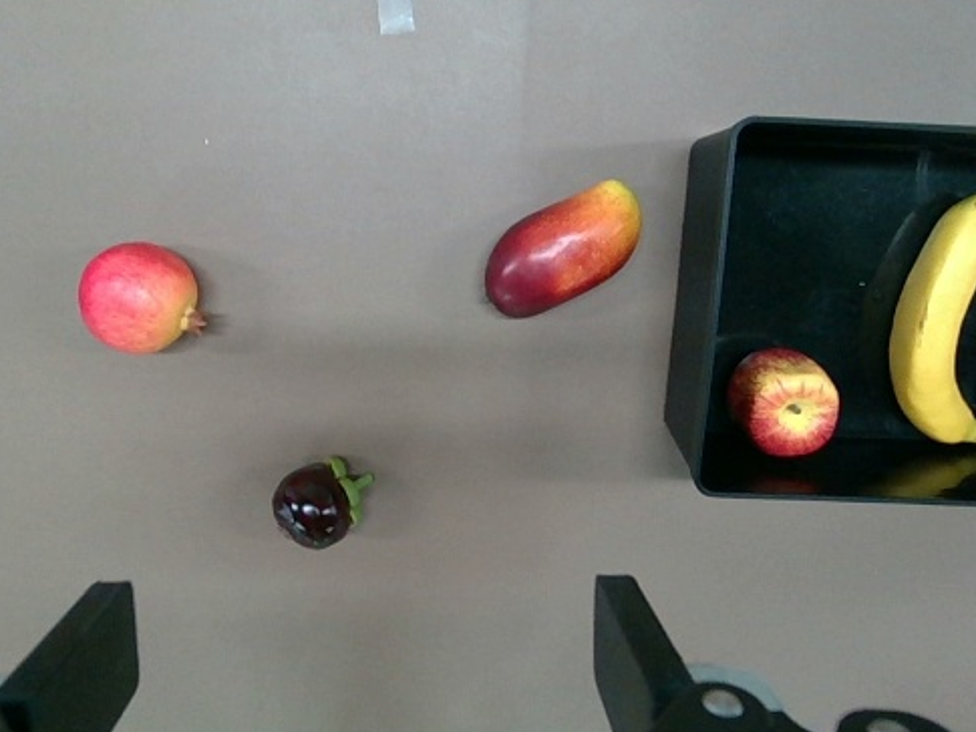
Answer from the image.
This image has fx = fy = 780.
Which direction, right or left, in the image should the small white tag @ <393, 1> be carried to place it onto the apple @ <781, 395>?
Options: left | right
right
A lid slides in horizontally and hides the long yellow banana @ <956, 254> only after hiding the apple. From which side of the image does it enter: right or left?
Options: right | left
left
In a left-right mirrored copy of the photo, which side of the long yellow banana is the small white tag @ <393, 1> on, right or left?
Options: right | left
right
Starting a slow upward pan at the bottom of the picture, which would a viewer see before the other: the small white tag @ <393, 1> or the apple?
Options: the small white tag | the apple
the apple
